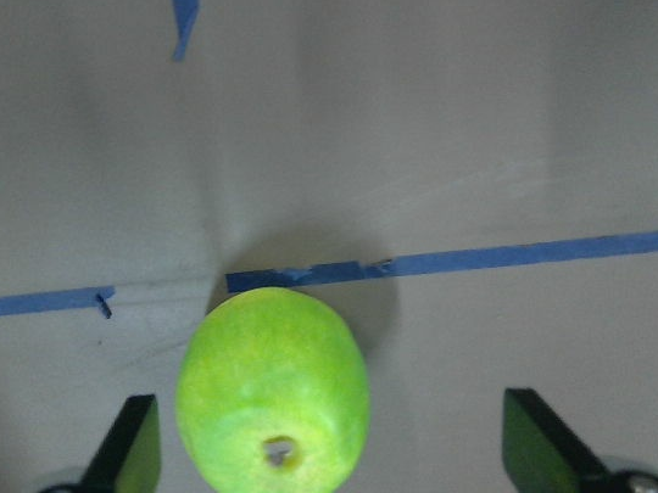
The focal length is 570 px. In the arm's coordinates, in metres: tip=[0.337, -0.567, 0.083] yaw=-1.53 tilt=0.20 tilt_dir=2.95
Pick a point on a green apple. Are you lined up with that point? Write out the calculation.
Green apple: at (273, 386)
Where the gripper would land: (321, 270)
Error right in the picture ≈ -0.018 m
Error up in the picture ≈ -0.019 m
Picture right, in the arm's axes = (cos(yaw), sin(yaw)) = (cos(-1.53), sin(-1.53)) = (0.041, -0.999)
Picture up, in the arm's axes = (-sin(yaw), cos(yaw)) = (0.999, 0.041)
Move = error right × picture right + error up × picture up = -0.018 × (0.041, -0.999) + (-0.019) × (0.999, 0.041) = (-0.020, 0.017) m
Target = tip + move = (0.337, -0.567) + (-0.020, 0.017) = (0.317, -0.550) m
Distance to move = √((-0.020)² + 0.017²) = 0.026 m
Lined up (within 0.02 m)? 0.026 ≥ 0.02, so no
